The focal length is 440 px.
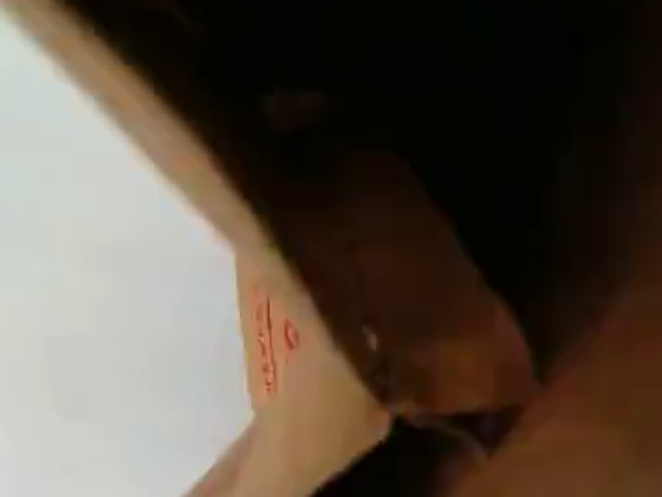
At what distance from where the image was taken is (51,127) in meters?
0.458

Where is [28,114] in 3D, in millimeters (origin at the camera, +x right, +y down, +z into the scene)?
(-285, -123, 455)

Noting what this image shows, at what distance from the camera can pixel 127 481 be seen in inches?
23.78

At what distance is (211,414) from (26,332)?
0.775 feet

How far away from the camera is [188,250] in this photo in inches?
19.18

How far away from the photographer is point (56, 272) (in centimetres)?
50.6

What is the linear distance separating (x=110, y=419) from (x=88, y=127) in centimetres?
36.2

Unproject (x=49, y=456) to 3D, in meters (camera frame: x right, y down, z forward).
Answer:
(-0.398, 0.292, 0.599)

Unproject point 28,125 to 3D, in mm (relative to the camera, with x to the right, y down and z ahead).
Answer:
(-288, -114, 458)

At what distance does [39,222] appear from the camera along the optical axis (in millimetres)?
488

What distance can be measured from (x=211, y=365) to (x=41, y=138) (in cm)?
28.8

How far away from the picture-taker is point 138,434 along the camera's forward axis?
57.5 centimetres

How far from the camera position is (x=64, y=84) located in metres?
0.446

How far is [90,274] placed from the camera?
50.4cm

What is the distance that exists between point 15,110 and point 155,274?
0.193 meters

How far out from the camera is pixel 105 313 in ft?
1.703

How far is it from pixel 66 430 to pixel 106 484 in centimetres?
10.4
